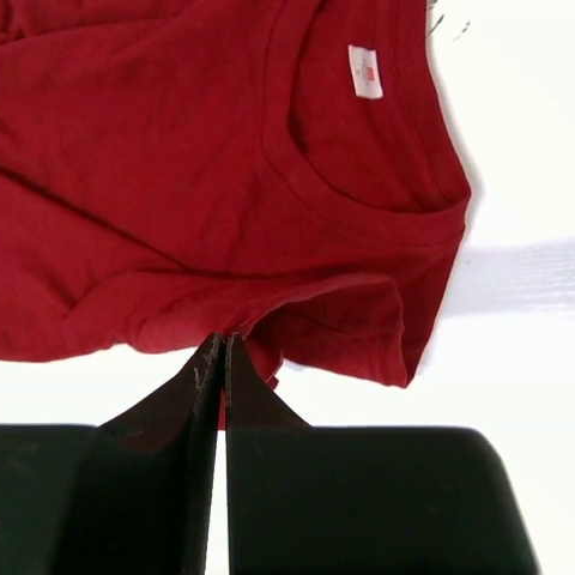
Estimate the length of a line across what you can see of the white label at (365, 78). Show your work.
Real span: about 2.8 cm
Edge pixels: (360, 47), (369, 98)
Span in pixels = sqrt((369 - 360)^2 + (98 - 47)^2) = 52 px
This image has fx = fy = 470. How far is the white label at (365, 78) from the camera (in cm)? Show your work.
Distance = focal length * real span / span in pixels = 470 * 2.8 / 52 = 25.3 cm
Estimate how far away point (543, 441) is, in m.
0.263
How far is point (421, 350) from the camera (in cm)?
27.6
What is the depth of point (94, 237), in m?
0.356
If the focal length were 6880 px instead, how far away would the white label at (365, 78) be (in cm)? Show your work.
Distance = focal length * real span / span in pixels = 6880 * 2.8 / 52 = 370.5 cm
